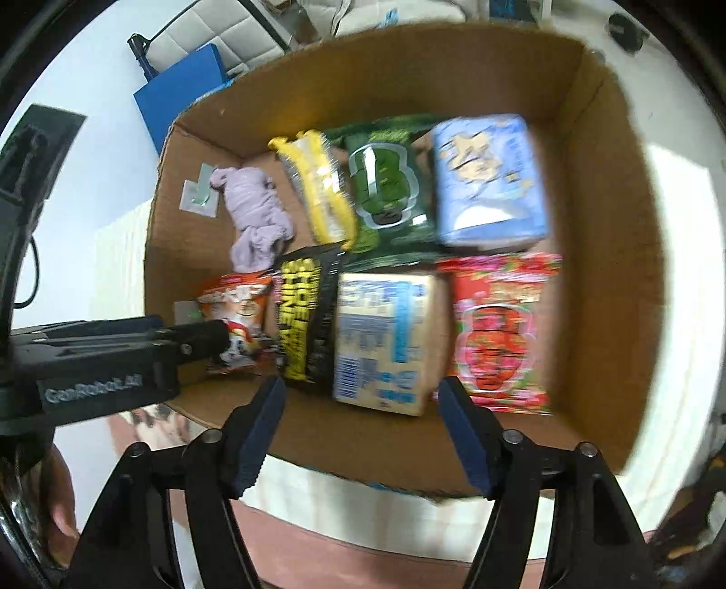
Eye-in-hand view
Input: checking depth order, the point at x=456, y=344 or the orange snack bag at x=236, y=312 nearer the camera?
1. the point at x=456, y=344
2. the orange snack bag at x=236, y=312
Output: 1. the point at x=456, y=344
Input: does the point at x=157, y=291 exceed 17 inches in distance from the camera
1. No
2. Yes
Output: 1. No
Input: What depth does the camera see the point at x=343, y=207 at?
1. 1 inch
2. 7 inches
3. 4 inches
4. 2 inches
Output: 2. 7 inches
Input: Report the depth difference of the point at x=140, y=422 with respect to the point at x=404, y=370.
1. 5 inches
2. 8 inches
3. 3 inches
Output: 2. 8 inches
Input: How far does the camera sit from the point at x=435, y=378?
1. 5 inches
2. 8 inches
Output: 2. 8 inches
